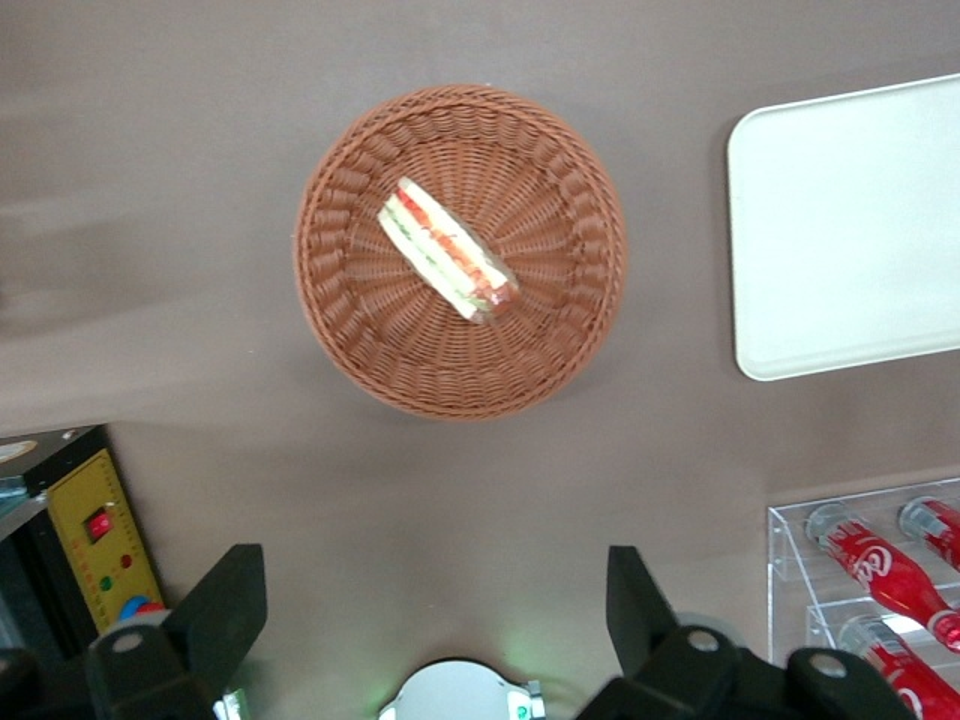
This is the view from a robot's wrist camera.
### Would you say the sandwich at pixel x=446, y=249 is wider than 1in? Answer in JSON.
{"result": true}

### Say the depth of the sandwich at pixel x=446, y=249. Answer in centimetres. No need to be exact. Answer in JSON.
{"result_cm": 47}

